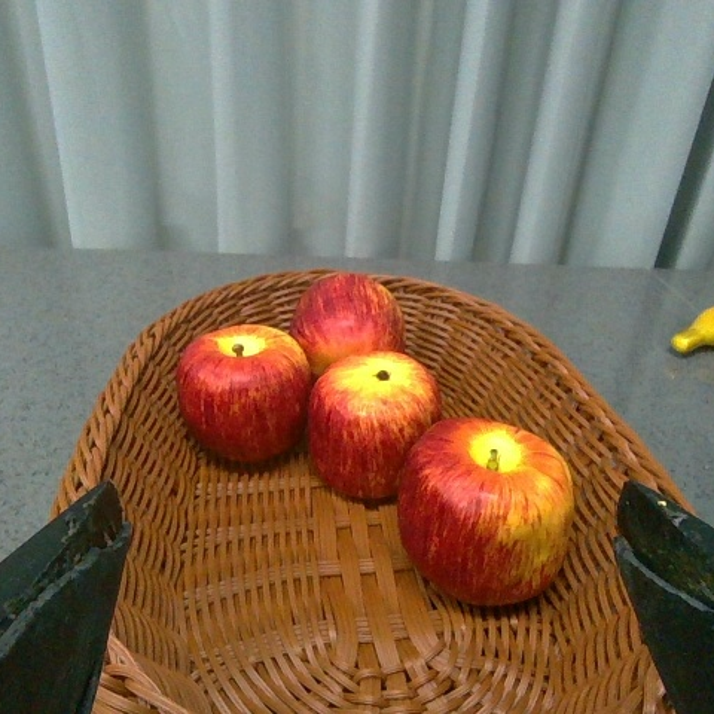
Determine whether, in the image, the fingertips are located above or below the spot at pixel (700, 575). above
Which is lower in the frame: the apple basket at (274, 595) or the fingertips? the apple basket at (274, 595)
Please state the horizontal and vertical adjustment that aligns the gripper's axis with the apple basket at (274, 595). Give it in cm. left 2.2, then down 13.9
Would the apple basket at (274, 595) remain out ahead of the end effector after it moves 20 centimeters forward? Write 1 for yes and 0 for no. 0
